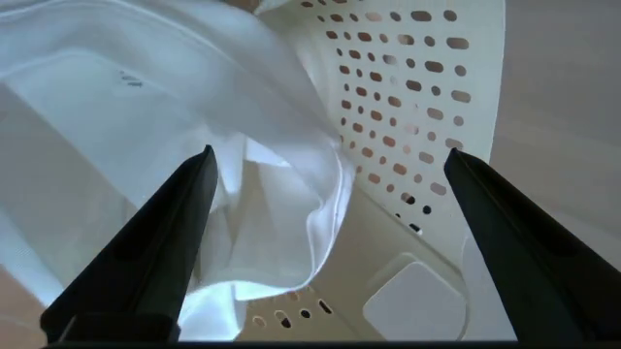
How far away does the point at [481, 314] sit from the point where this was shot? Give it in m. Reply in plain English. The point at [481, 314] appears at a camera distance of 0.381 meters.
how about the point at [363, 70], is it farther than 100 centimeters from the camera No
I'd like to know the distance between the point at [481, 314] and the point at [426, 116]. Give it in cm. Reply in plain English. Measured point to point, the point at [481, 314] and the point at [426, 116] are 26.9 centimeters apart.
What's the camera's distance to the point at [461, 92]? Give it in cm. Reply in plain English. Along the camera's viewing axis, the point at [461, 92] is 39.5 centimeters out.
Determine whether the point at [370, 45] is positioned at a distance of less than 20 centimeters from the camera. No
